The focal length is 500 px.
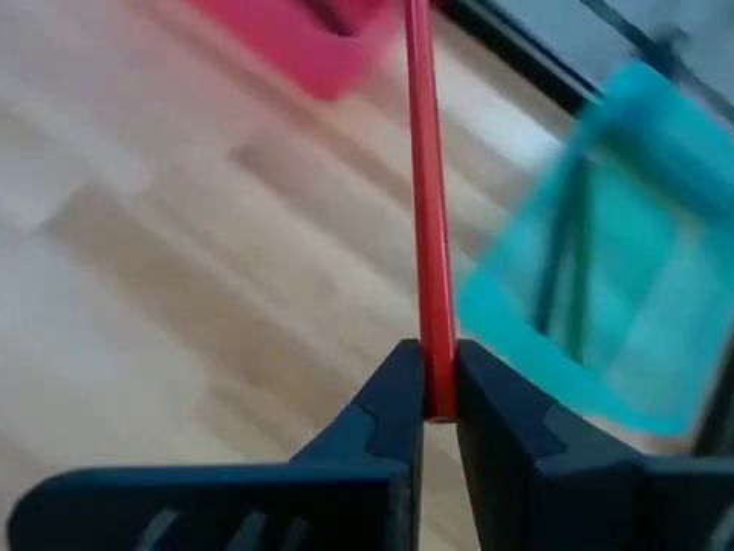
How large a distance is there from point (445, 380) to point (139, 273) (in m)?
0.215

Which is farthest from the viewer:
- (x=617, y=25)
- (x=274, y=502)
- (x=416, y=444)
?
(x=617, y=25)

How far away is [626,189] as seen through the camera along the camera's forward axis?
1.121 feet

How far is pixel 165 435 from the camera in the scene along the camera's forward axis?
24.6 centimetres

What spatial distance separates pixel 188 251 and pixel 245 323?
49 millimetres

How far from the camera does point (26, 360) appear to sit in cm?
24.3

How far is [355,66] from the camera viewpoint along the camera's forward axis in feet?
1.062

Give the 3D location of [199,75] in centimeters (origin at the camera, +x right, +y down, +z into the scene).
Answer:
(-9.9, -11.9, 30.0)

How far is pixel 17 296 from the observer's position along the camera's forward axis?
24.9 centimetres

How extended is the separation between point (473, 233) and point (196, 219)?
0.536 ft

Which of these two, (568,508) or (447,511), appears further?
(447,511)

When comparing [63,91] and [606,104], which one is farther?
[606,104]

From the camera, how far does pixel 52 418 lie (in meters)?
0.239

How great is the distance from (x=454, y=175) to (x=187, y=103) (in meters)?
0.167

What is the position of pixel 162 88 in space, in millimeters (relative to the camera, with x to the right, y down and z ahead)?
(-118, -108, 293)

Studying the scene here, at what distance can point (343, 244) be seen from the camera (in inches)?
11.43

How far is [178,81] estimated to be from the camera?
11.63 inches
